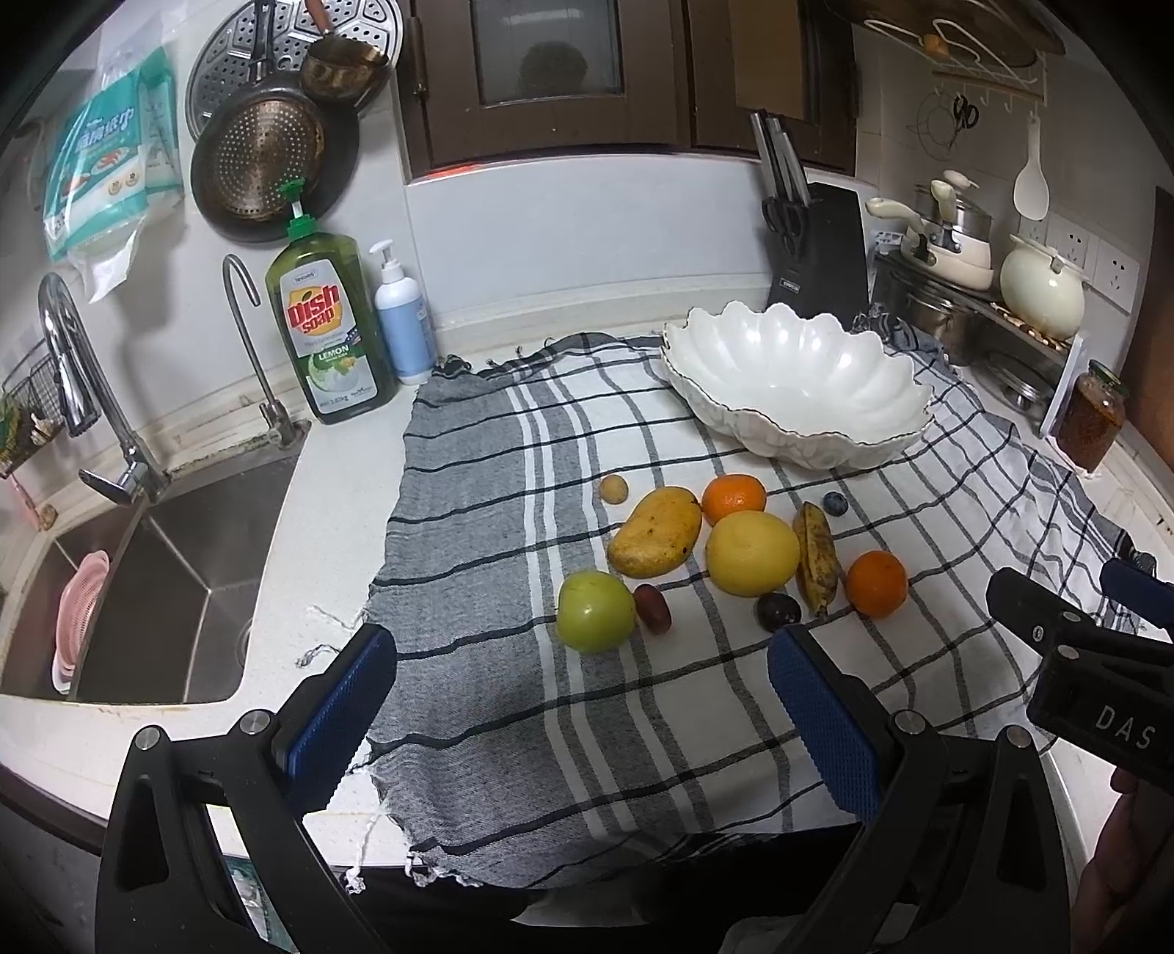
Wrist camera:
Depth-wise, the green apple near column 595, row 611 or the blueberry near column 835, row 503: which comes first? Answer in a sentence. -> The closer one is the green apple.
Now find how far the pump bottle near column 402, row 323 is from the knife block near column 819, row 250. Measure in centimetres. Round it. Tell me briefly. -> 55cm or so.
2cm wide hole, the green apple near column 595, row 611 pass or not -> nope
I need the actual distance from the big yellow citrus near column 753, row 552 to the empty white scalloped bowl near column 800, row 382, not the on-screen one. Measure in centimetres. Round it. Tell me briefly. -> roughly 31cm
Estimate, in the real 3D scene, the distance from the green apple near column 595, row 611 to the spotted banana near column 817, row 558. Measure in centimetres. Round it. Tell me briefly. -> Just about 15cm.
If I drew a straight line from the mango near column 655, row 530 to the checked cloth near column 514, row 698, how long would it be? Measure in centimetres. Round it. Tell me briefly. -> Estimated: 14cm.
